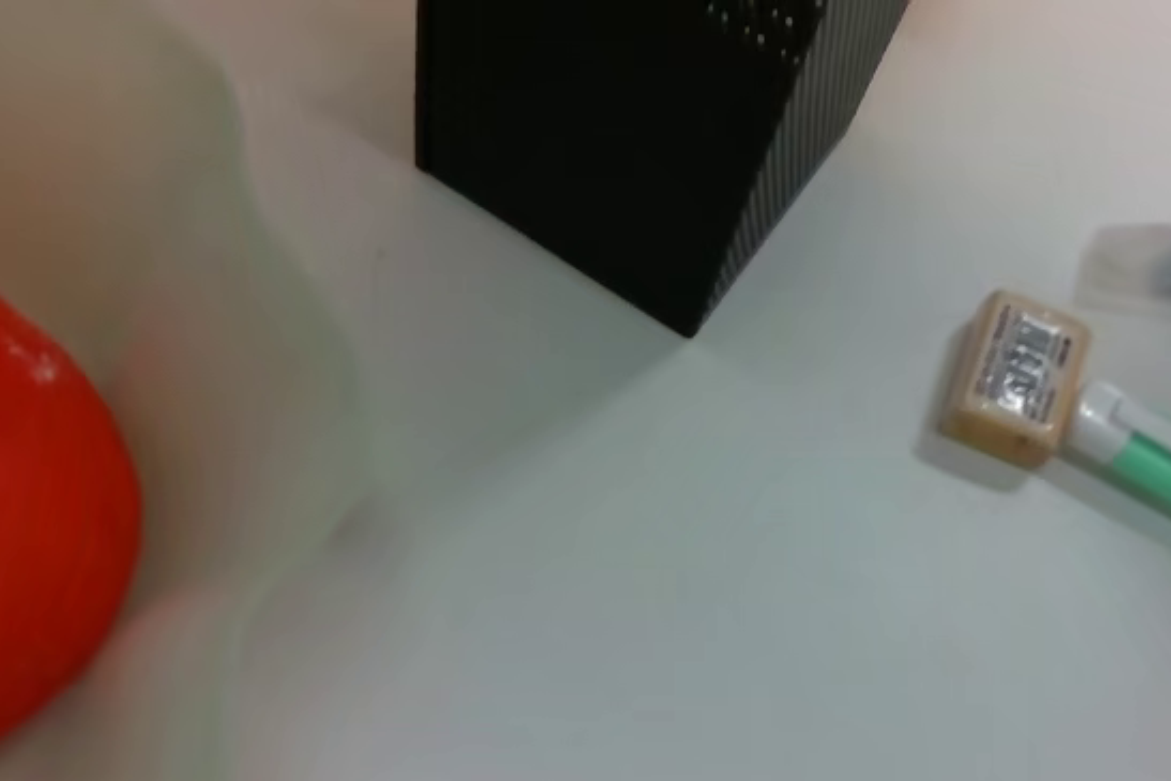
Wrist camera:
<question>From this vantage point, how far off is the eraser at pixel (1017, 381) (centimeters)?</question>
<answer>26.8 cm</answer>
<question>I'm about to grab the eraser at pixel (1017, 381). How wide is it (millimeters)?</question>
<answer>25 mm</answer>
